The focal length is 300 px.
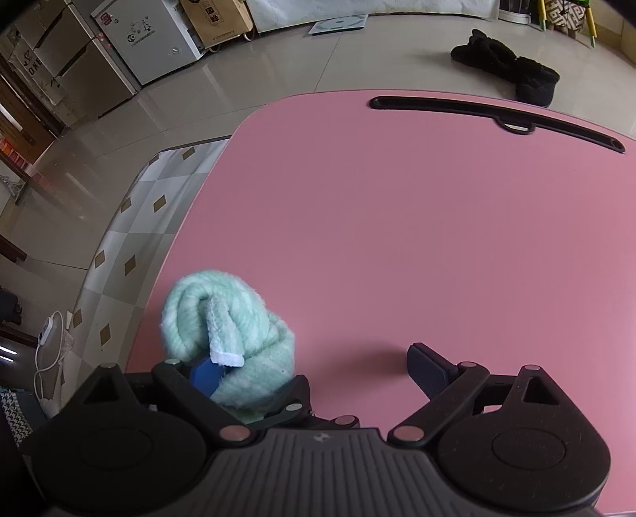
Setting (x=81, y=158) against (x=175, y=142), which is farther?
(x=81, y=158)

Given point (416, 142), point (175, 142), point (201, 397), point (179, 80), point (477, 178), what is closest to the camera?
point (201, 397)

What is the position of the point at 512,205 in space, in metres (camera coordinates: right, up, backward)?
(0.139, 0.052, -0.177)

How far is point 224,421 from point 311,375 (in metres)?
0.11

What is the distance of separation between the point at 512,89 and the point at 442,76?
0.700 feet

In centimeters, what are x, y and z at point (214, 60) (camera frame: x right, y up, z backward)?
(-55.4, 112.2, -116.7)

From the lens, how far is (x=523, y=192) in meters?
0.18

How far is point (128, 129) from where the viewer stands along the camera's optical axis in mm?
1101

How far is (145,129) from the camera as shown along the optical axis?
1.00 meters

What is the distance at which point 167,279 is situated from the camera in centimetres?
23.2

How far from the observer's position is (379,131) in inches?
9.40

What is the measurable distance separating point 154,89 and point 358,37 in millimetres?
1194

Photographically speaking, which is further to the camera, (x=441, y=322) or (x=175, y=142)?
(x=175, y=142)

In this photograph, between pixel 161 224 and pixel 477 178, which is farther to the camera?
pixel 161 224

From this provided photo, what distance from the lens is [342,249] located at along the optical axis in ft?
0.65

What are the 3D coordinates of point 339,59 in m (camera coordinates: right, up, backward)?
(0.064, 0.749, -0.824)

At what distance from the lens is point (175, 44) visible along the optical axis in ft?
3.64

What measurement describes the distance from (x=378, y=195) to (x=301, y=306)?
98mm

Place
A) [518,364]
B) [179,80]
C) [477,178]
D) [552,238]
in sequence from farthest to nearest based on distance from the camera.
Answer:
[179,80] > [477,178] > [552,238] > [518,364]

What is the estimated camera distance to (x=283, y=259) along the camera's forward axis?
0.21 metres

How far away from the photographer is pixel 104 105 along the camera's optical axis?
140.9 centimetres

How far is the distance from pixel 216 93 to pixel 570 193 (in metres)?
1.18

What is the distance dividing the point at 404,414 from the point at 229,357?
0.324 ft
